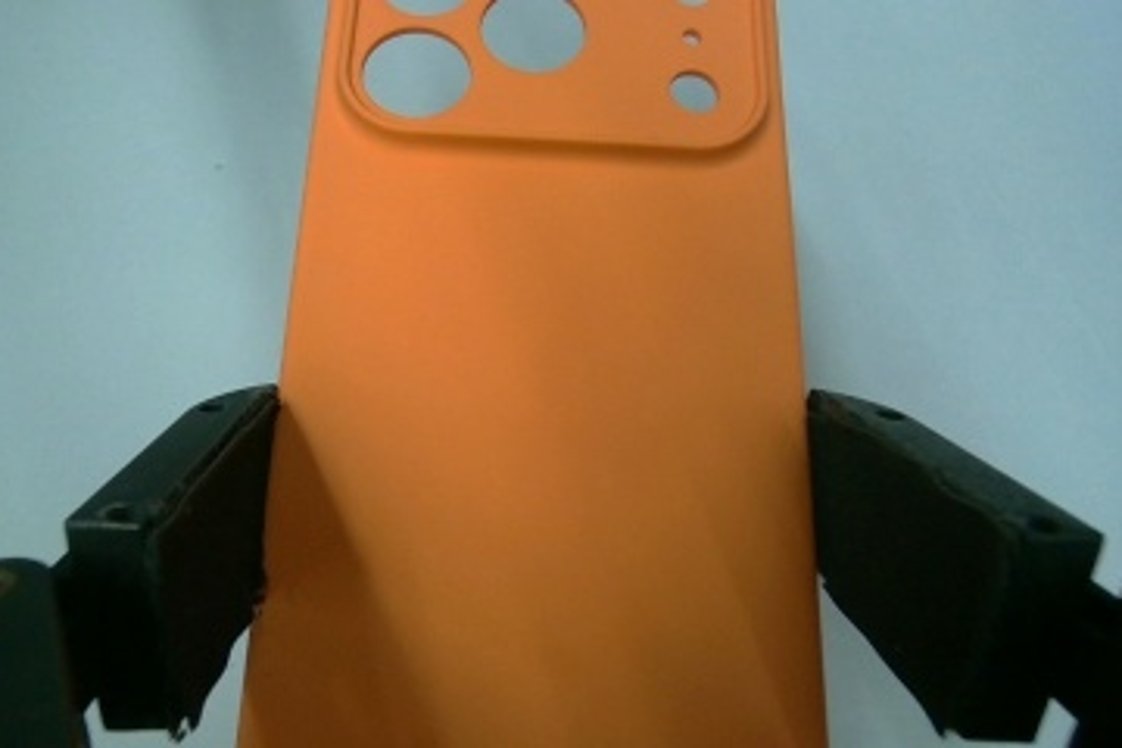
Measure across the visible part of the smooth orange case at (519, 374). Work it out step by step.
Physical size ≈ 6.6 cm
Edge pixels: (282, 374), (802, 374)
Apparent size = 802 - 282 = 520 px
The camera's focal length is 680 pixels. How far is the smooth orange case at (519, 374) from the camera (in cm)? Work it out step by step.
Distance = focal length · physical size / apparent size = 680 · 6.6 / 520 = 8.6 cm
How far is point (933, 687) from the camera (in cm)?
6.6
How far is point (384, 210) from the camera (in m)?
0.089
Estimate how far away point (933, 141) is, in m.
0.185
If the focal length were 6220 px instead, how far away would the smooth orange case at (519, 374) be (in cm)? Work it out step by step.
Distance = focal length · physical size / apparent size = 6220 · 6.6 / 520 = 78.9 cm
